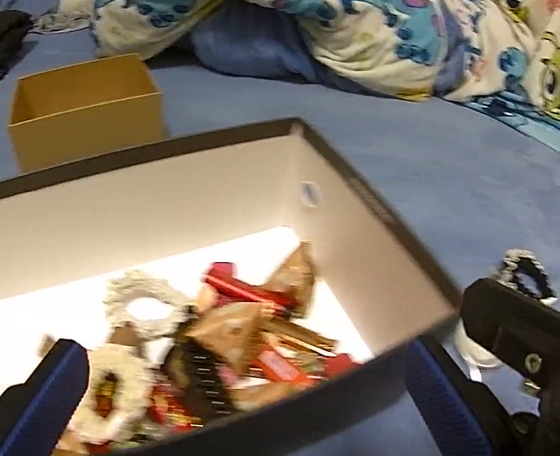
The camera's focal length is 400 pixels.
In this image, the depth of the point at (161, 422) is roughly 0.22 meters.
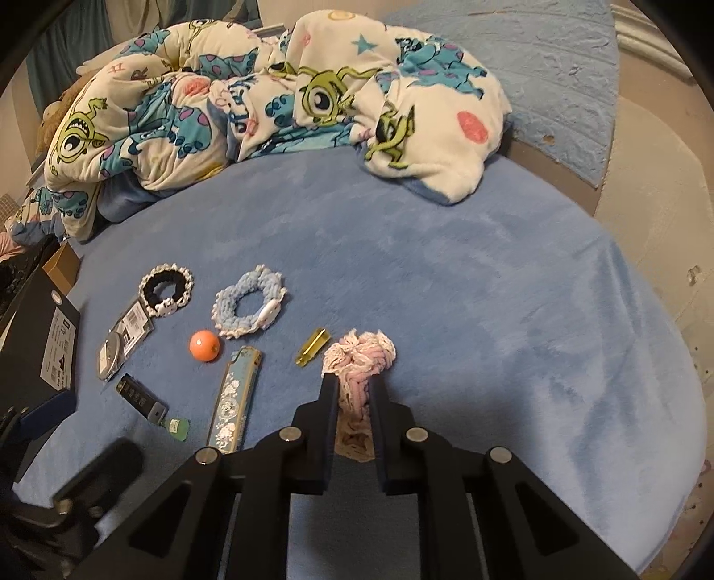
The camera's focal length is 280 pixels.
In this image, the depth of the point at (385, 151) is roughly 0.29 meters.
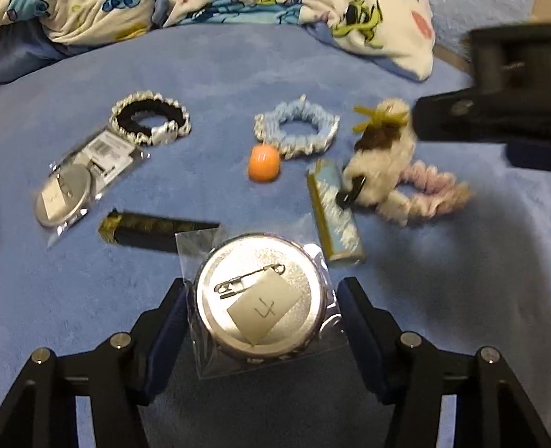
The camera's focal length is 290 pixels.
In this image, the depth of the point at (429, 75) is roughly 0.33 meters.
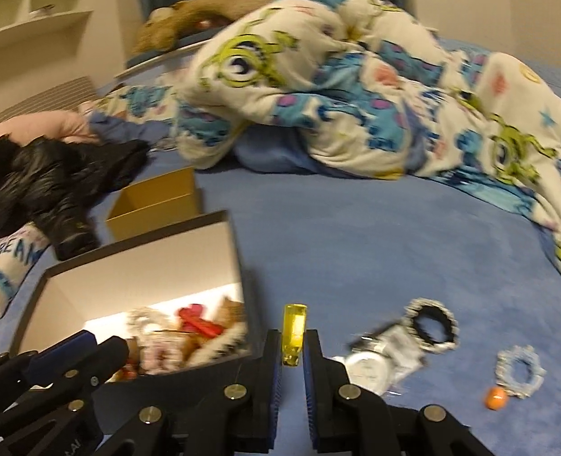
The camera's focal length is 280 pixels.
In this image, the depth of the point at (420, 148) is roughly 0.56 meters.
